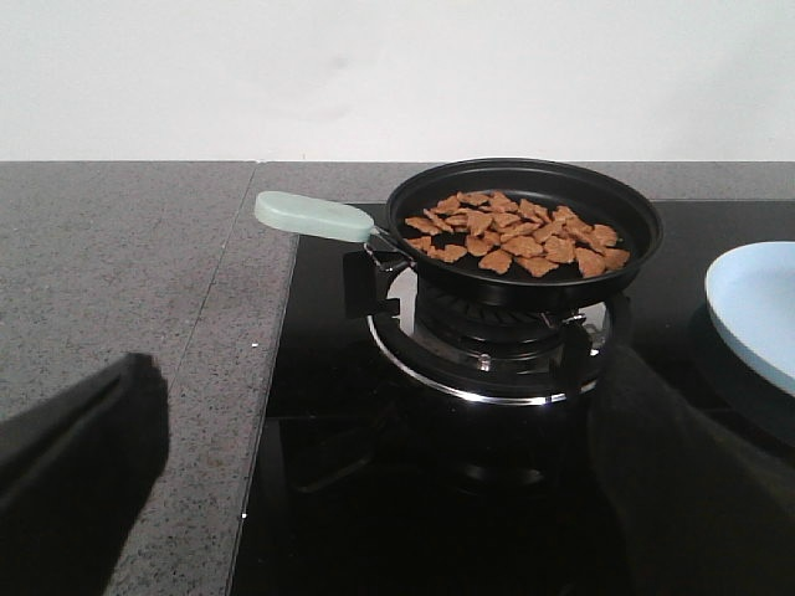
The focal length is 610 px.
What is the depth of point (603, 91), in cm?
62.3
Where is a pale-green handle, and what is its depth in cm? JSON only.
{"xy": [286, 211], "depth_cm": 31.2}
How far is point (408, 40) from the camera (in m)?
0.59
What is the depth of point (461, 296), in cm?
33.5
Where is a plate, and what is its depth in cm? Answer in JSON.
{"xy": [752, 278], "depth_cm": 44.0}
